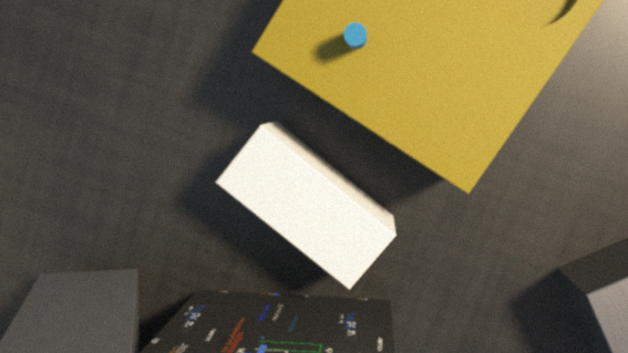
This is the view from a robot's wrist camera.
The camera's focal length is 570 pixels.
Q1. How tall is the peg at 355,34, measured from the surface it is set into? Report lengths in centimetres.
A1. ~1.5 centimetres

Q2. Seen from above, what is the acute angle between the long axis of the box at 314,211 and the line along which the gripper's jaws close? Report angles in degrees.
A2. ~40°

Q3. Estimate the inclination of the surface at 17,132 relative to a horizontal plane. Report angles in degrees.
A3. ~0°

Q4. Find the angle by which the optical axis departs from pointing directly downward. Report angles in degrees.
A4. ~10°

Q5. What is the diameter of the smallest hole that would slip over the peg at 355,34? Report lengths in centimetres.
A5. ~0.8 centimetres

